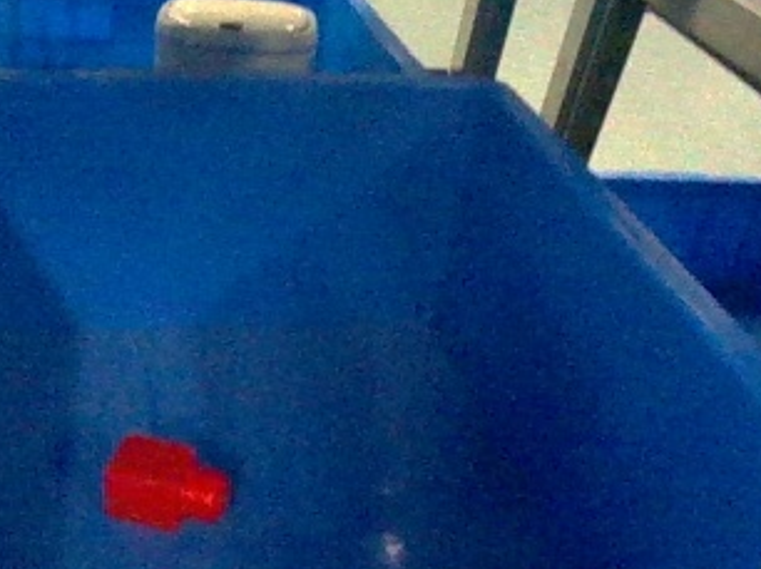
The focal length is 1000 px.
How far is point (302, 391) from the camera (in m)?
0.604
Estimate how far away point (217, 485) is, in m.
0.493
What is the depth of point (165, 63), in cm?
81.7
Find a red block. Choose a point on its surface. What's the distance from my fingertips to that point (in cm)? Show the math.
Where the fingertips would meet: at (345, 535), depth ≈ 10.1 cm
Red block: at (162, 480), depth ≈ 48.9 cm
Ahead = object depth - fingertip depth = 48.9 - 10.1 = 38.8 cm
Right of the fingertips ≈ -5.5 cm
Down from the fingertips ≈ 6.1 cm
Distance = √(ahead² + right² + down²) = √(38.8² + (-5.5)² + 6.1²) = 39.7 cm
